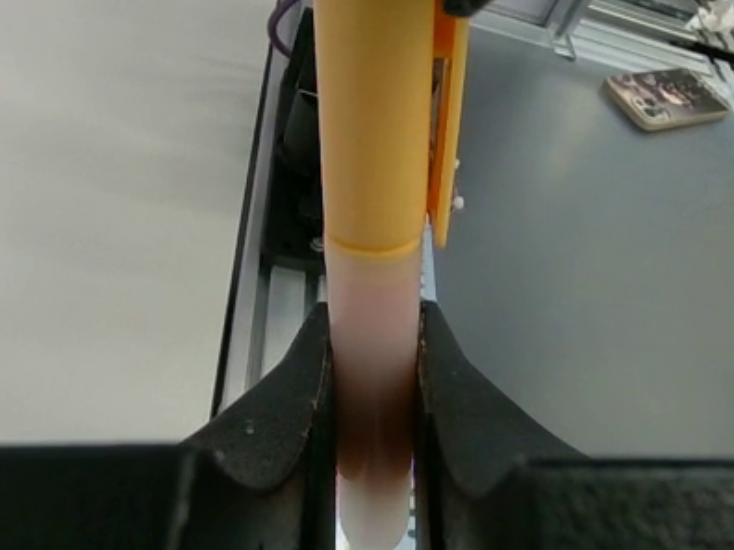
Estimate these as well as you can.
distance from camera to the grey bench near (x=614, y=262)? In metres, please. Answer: 0.561m.
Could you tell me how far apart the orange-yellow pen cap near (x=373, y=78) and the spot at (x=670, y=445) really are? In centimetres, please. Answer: 45.2cm.
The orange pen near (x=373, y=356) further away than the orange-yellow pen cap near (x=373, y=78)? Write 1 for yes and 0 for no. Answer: 1
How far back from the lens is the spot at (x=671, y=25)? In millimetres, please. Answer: 872mm.
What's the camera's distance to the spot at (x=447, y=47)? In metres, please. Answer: 0.091m.
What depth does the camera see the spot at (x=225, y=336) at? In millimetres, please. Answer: 424mm.
